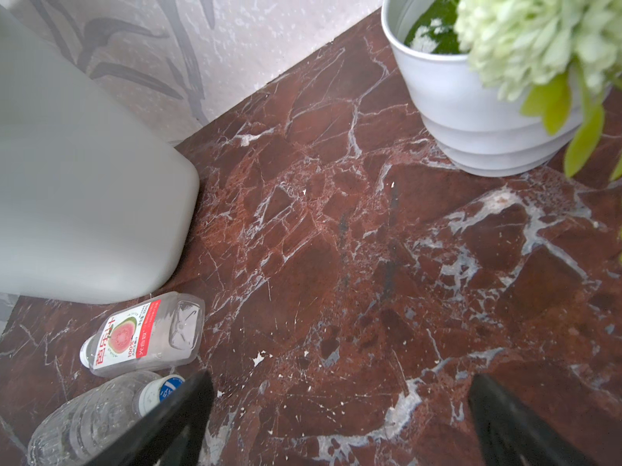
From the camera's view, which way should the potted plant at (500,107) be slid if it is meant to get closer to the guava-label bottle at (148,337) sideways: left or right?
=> left
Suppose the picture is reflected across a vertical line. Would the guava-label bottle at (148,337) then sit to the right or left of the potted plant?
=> right
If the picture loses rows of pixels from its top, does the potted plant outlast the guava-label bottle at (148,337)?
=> no
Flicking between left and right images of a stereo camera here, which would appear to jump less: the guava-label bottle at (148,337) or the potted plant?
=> the guava-label bottle
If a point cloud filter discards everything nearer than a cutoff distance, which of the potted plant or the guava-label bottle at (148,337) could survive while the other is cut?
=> the guava-label bottle
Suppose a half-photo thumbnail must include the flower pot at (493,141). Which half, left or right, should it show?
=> right
